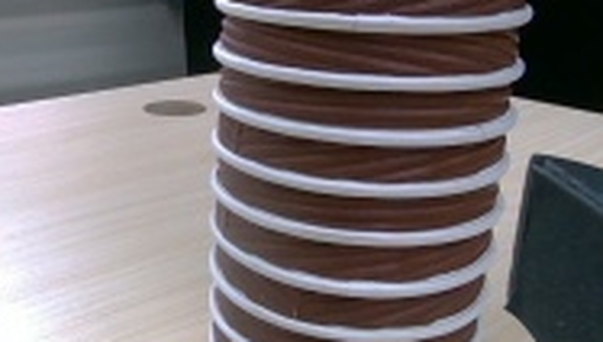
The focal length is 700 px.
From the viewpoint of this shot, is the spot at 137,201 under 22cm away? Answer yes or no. no
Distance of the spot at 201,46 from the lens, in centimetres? 147.6cm
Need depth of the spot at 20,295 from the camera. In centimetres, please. 25.5cm
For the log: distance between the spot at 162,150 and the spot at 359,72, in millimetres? 278mm
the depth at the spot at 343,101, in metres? 0.178m
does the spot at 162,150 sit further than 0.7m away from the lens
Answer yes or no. no
